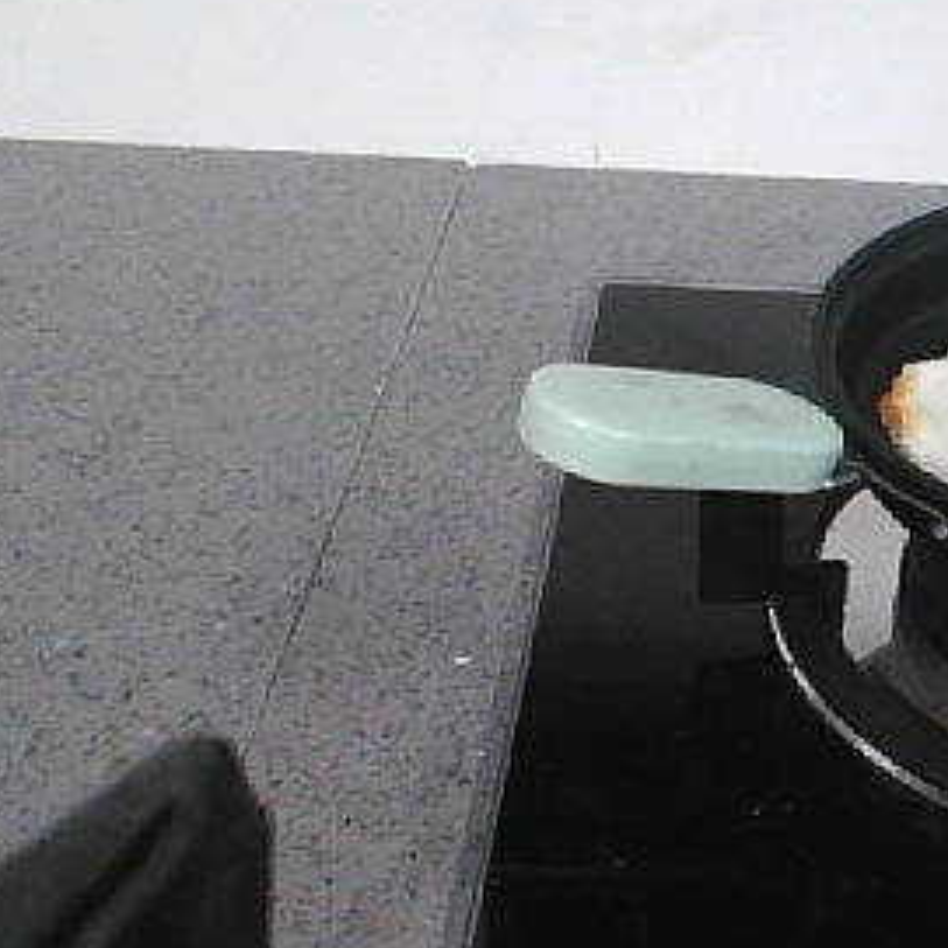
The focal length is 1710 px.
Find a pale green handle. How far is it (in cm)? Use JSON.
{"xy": [620, 425], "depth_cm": 29.9}
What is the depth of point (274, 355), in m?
0.541
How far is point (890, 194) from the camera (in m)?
0.658
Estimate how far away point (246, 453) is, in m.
0.496
